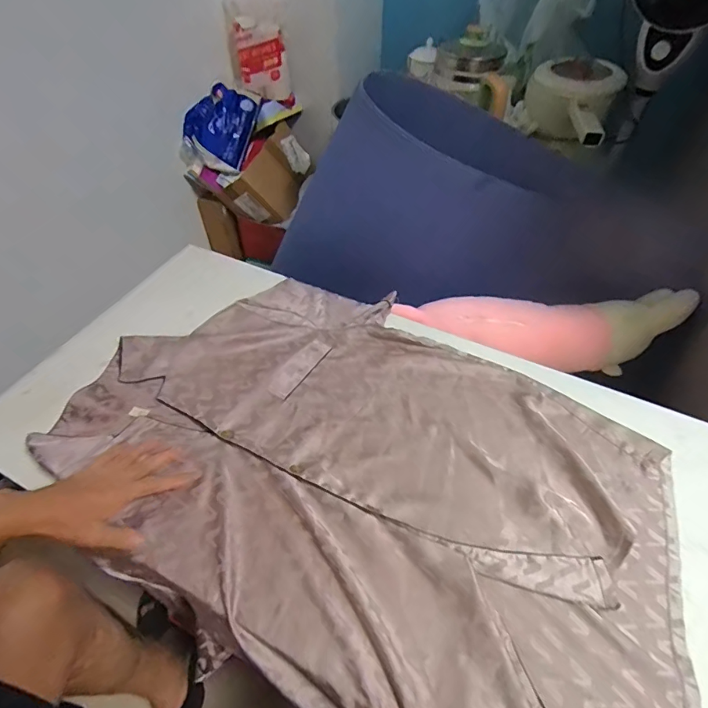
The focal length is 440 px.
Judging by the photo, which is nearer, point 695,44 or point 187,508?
point 187,508

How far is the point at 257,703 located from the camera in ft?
2.49

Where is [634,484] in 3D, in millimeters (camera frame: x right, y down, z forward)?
(349, 163, 546)

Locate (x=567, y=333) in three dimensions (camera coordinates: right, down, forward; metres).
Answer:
(0.384, -0.037, 0.788)

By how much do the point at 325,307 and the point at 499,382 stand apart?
306 millimetres

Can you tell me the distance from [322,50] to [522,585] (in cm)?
126.0

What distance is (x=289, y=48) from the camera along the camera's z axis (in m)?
1.13

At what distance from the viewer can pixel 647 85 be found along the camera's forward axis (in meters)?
0.96

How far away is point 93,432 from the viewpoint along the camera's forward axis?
23.33 inches

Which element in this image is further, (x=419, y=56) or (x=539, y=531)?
(x=419, y=56)

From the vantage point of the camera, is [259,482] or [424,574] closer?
[424,574]

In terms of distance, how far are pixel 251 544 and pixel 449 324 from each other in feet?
1.67

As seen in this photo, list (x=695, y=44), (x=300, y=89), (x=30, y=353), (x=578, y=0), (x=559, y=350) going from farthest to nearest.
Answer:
(x=300, y=89) > (x=578, y=0) > (x=695, y=44) > (x=559, y=350) > (x=30, y=353)

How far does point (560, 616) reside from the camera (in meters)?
0.46

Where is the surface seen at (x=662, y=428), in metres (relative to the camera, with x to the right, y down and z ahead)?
(0.422, 0.102, 0.599)

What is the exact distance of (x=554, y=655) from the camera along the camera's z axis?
437 mm

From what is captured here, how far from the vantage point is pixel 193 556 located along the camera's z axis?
0.49 meters

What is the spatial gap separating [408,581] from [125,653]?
392 millimetres

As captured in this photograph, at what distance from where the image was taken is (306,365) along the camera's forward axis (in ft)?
2.19

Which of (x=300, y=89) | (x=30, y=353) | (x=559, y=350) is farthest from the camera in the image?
(x=300, y=89)

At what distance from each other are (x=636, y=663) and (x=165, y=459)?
22.09 inches

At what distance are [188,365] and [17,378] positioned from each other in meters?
0.23

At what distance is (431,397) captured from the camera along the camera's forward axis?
0.64 meters
